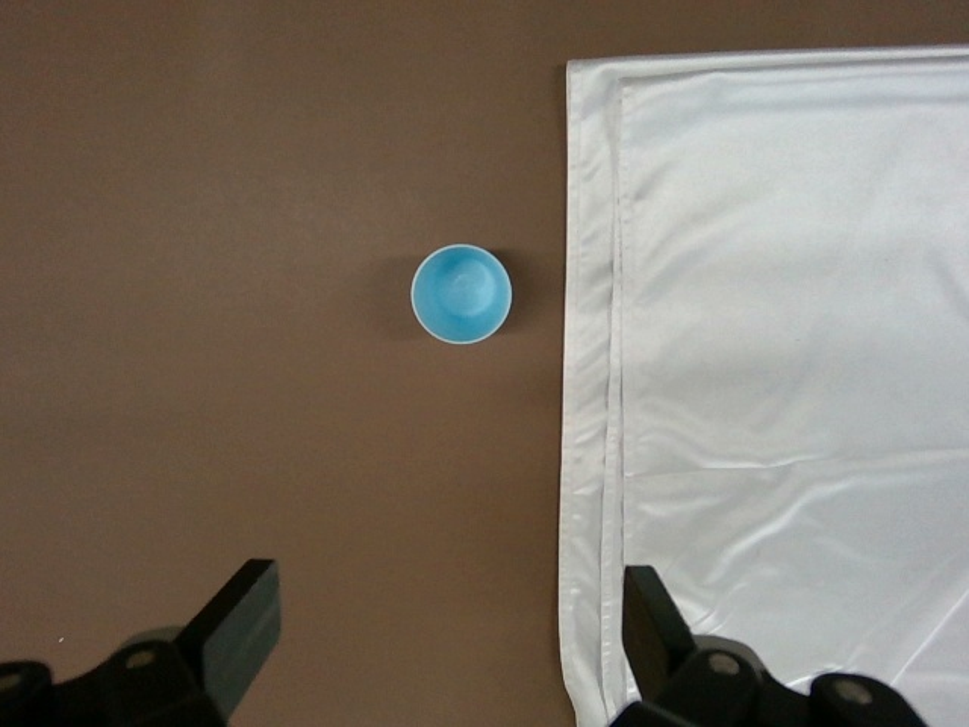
Input: Estimate the distance between the fingertips and the blue cup. (Unit: millimetres) Answer in JSON.
Output: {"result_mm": 383}
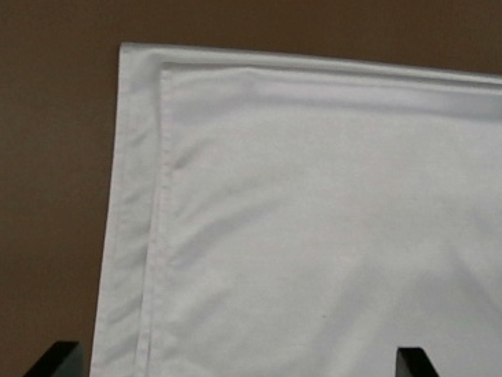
Input: Estimate the distance between the fingertips and the cloth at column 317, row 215. (Unit: millimetres) Answer in JSON.
Output: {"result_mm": 349}
